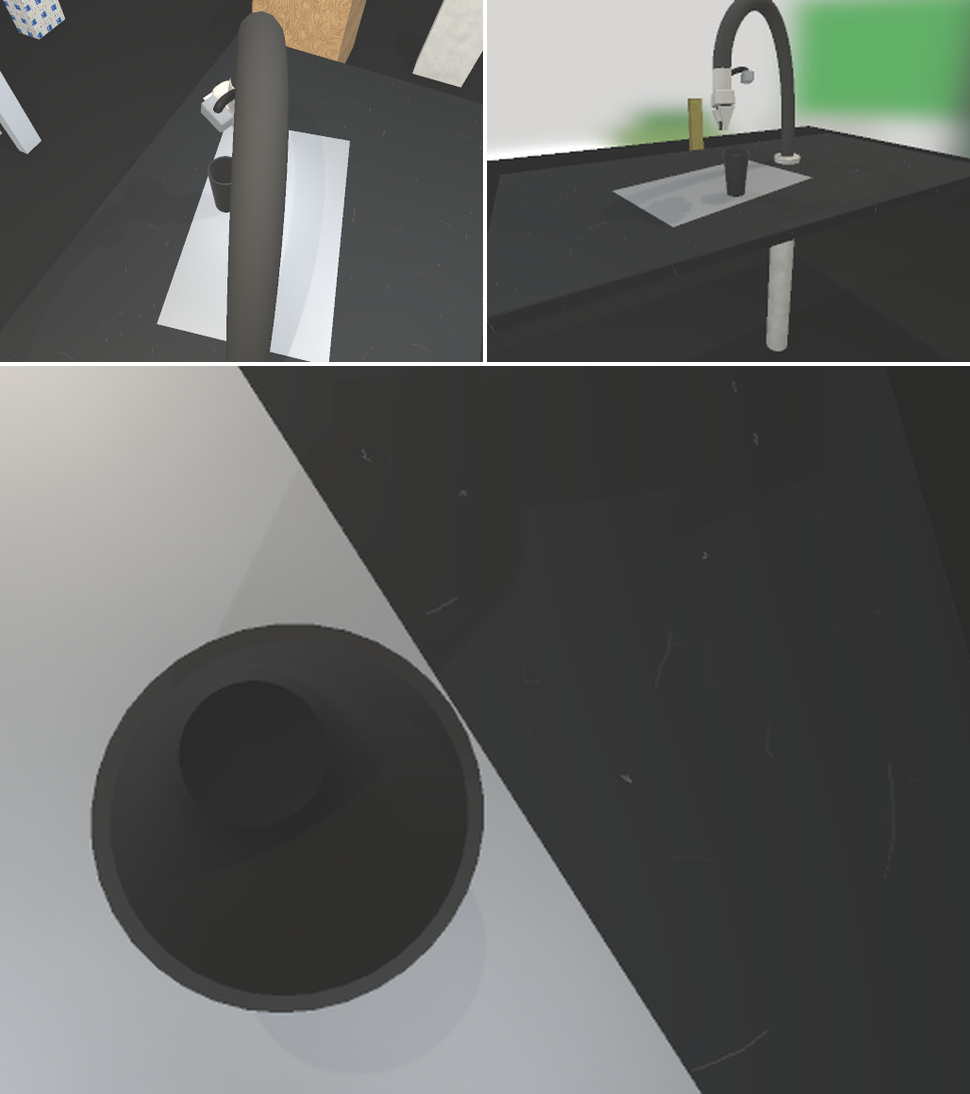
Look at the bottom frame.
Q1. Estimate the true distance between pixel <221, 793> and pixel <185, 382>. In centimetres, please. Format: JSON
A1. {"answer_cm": 11.3}

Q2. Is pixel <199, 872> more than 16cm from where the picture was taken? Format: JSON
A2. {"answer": true}

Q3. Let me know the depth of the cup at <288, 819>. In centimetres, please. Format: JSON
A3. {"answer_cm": 27.3}

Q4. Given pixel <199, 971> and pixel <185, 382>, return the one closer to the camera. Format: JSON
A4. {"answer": "pixel <199, 971>"}

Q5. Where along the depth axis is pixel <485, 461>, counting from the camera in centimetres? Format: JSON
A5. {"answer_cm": 28.7}

